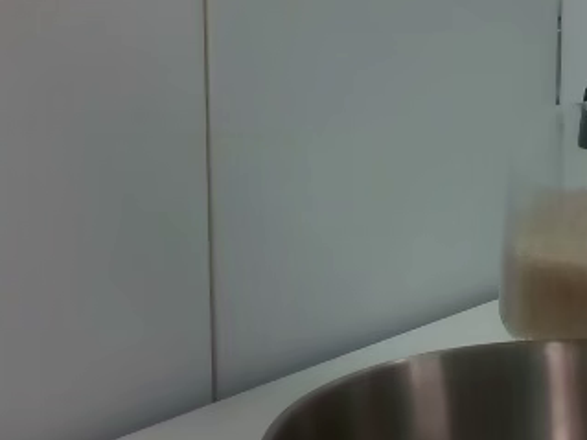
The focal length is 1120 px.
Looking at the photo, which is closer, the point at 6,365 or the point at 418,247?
the point at 6,365

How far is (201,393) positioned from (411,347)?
172mm

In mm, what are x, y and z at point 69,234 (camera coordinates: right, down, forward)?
(-112, 7, 565)

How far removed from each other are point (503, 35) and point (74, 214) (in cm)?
41.6

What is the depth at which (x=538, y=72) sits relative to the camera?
89.7 centimetres

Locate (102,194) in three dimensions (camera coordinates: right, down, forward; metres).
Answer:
(-0.098, -0.013, 0.577)

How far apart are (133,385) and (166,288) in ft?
0.18

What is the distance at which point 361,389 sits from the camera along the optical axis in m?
0.32

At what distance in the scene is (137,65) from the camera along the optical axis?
22.93 inches

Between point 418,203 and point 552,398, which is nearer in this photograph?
point 552,398

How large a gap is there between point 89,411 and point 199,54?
0.656 ft

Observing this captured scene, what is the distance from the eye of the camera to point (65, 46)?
54.8 cm

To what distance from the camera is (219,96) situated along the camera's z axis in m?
0.63

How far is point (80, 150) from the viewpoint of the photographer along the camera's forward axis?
562 millimetres

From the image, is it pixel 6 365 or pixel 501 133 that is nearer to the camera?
pixel 6 365

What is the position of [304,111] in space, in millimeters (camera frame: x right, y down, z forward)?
(7, -67, 687)

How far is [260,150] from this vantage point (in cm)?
66.2

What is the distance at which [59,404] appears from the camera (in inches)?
22.66

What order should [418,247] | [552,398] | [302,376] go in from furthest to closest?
[418,247], [302,376], [552,398]

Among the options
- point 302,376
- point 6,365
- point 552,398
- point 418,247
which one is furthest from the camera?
point 418,247

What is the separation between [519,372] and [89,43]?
0.993 feet

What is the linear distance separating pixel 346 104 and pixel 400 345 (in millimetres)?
172

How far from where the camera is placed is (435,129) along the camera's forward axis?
0.80 meters
